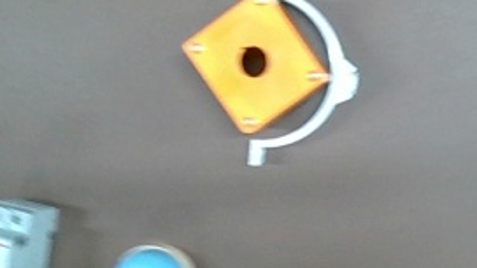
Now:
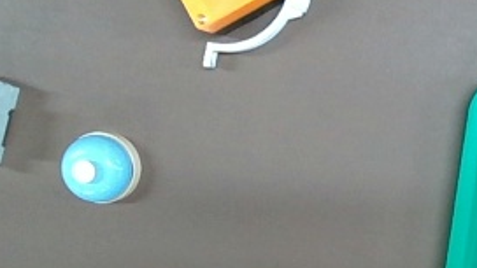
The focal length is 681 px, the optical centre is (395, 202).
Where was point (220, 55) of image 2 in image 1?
[267, 151]
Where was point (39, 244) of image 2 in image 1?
out of view
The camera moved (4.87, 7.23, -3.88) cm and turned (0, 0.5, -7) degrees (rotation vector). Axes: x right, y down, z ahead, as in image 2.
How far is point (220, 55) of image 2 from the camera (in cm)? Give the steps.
In image 1: (267, 151)
Lens distortion: small
Corrected for the turn = (267, 151) rotated by (0, -0.5, 7) degrees = (268, 135)
Disparity in y = 135 - 55 = 80 px
Pixels from centre = 135 - 202 = -67 px
Depth = (focal length * move down - pixels from centre * move ahead) / disparity = (681 * 7.23 - (-67) * (-3.88)) / 80 = (4923.63 - 259.96) / 80 = 4663.67 / 80 = 58.3 cm
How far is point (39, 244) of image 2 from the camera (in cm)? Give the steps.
In image 1: out of view, so can't triangulate
Depth by eye ≈ 62.2 cm
